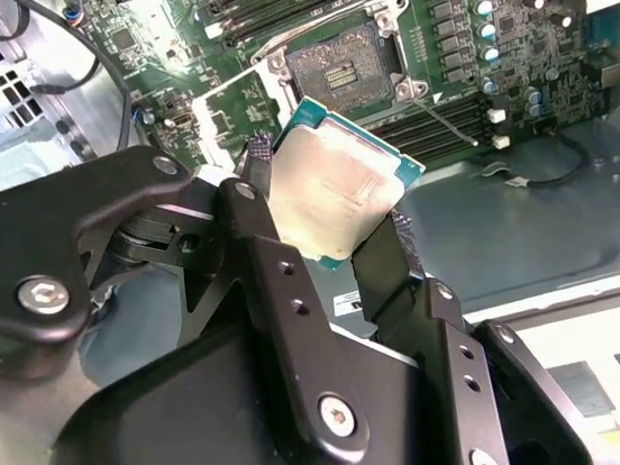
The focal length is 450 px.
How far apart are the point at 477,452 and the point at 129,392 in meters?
0.05

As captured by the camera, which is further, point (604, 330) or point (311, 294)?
point (604, 330)

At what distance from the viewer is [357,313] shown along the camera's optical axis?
251 millimetres

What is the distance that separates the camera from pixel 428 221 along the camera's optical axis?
29.6 centimetres

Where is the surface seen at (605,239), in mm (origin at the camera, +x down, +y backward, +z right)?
(4, -230, 149)

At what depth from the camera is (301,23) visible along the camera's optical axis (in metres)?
0.27

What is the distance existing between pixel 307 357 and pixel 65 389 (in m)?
0.04

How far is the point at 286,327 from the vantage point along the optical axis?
0.07m

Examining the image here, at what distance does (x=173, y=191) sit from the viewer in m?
0.10

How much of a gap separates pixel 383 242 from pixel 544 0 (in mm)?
215

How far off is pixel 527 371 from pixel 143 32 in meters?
0.28

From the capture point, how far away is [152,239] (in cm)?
10.0

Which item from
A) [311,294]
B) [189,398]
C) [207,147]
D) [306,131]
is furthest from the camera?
[207,147]

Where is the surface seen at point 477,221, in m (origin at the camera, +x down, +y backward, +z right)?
(-0.007, -0.278, 0.103)

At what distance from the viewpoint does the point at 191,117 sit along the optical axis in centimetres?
30.6

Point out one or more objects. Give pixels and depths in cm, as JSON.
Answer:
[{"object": "socket", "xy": [349, 62], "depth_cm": 28.6}, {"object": "motherboard", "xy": [270, 8], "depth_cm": 26.6}, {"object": "cpu", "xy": [342, 187], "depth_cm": 14.3}]

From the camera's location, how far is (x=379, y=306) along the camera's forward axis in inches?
5.28
